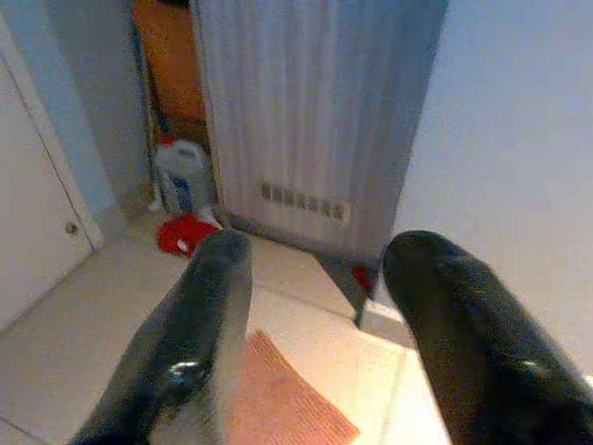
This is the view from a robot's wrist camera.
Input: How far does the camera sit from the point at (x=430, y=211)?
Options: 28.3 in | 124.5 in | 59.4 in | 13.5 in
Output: 28.3 in
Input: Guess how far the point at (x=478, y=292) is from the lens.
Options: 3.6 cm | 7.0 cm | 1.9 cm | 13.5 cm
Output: 7.0 cm
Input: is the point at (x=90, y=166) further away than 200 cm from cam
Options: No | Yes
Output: No
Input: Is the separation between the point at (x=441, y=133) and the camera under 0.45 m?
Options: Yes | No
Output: No
